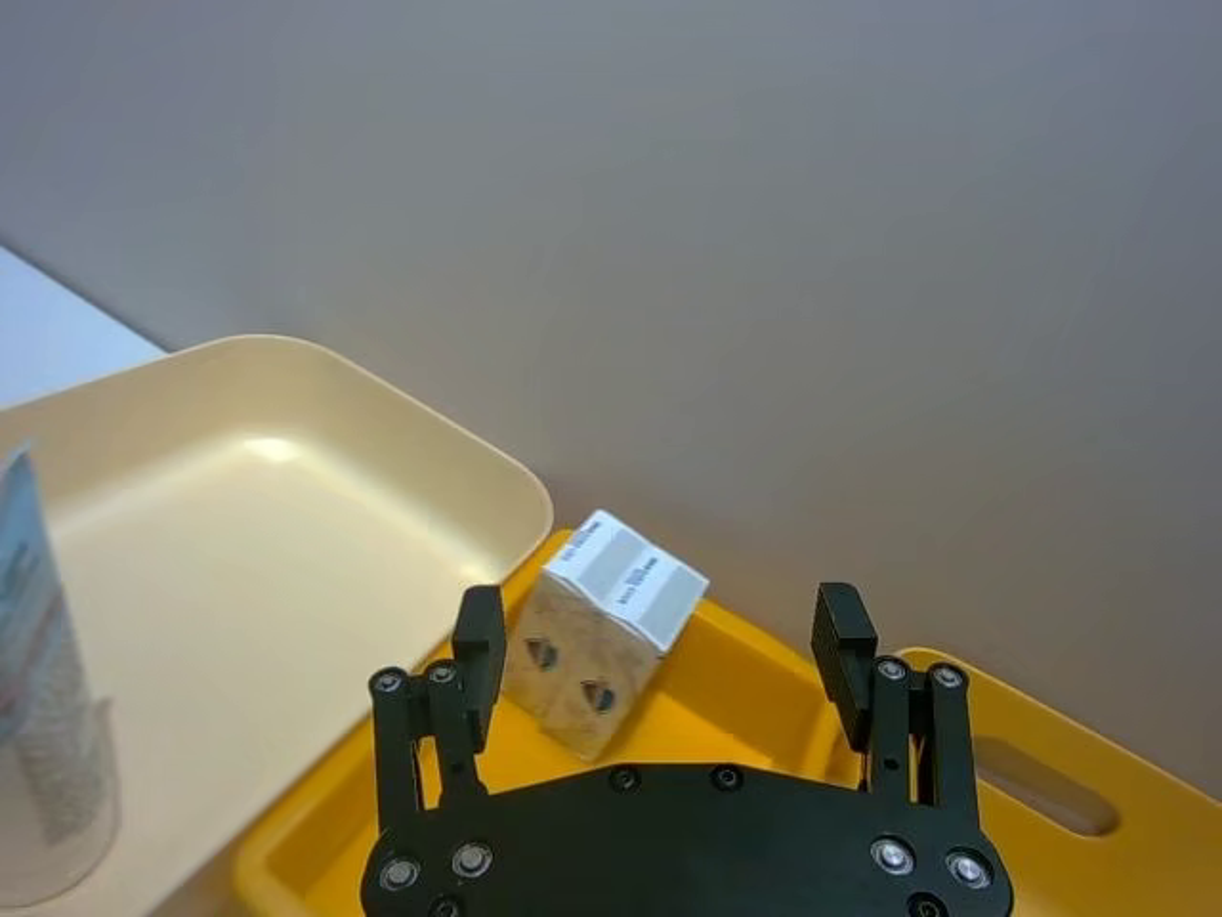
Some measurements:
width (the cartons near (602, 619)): 7.1 cm
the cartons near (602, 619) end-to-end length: 11.2 cm
